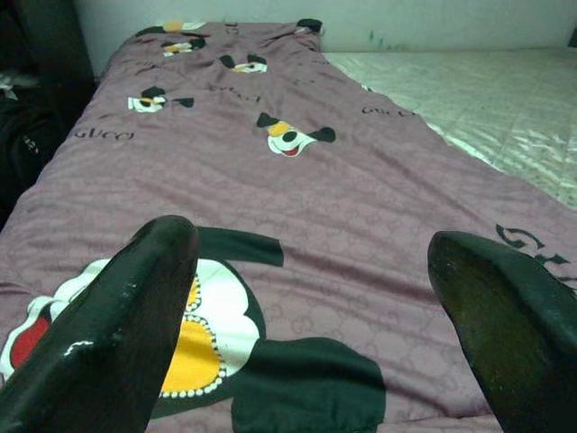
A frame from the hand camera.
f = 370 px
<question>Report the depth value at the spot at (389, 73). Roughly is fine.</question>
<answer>It's about 42 in away.</answer>
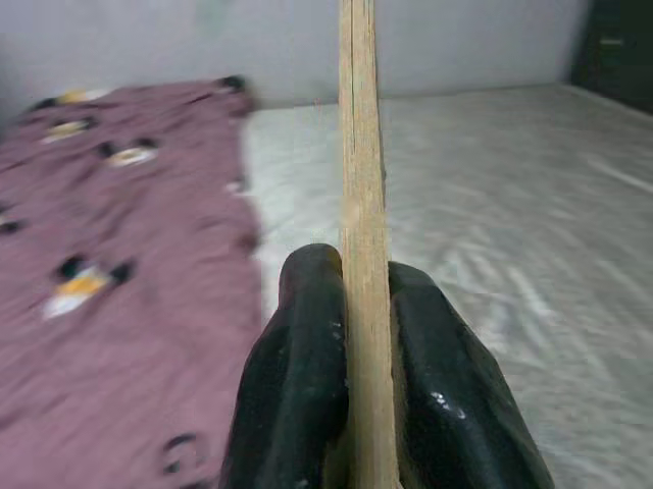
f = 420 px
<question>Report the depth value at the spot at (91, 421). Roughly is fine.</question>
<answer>It's about 17 in away.</answer>
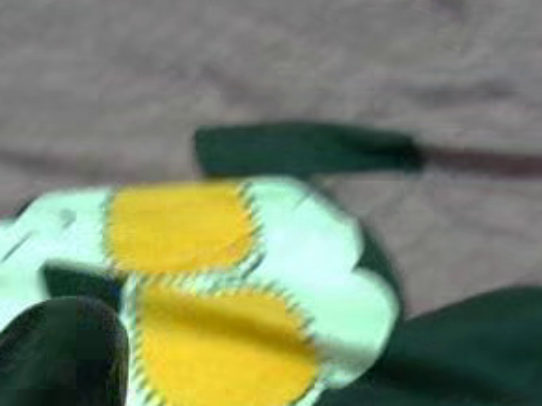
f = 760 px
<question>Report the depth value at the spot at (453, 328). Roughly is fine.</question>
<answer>It's about 10 in away.</answer>
